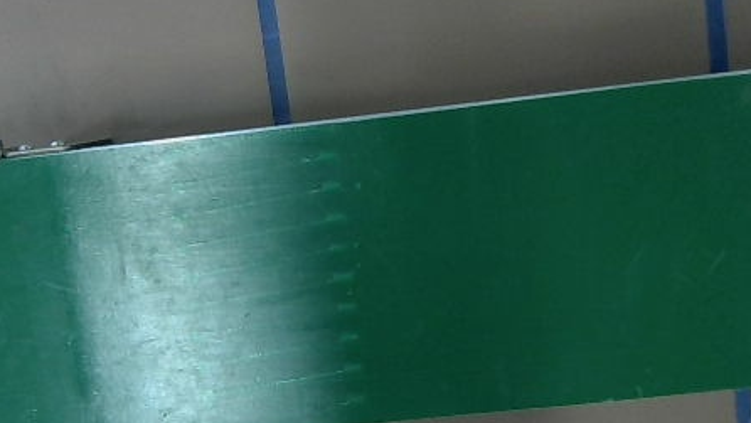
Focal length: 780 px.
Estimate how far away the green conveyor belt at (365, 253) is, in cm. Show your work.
Actual span ≈ 15.0 cm
Opposite edges: (350, 122), (384, 420)
Span in the image = √((384 - 350)² + (420 - 122)²) = 300 px
Distance = focal length · actual span / span in the image = 780 · 15.0 / 300 = 39.0 cm
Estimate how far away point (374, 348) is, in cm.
38.7
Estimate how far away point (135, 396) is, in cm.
39.4
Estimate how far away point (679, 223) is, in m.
0.37
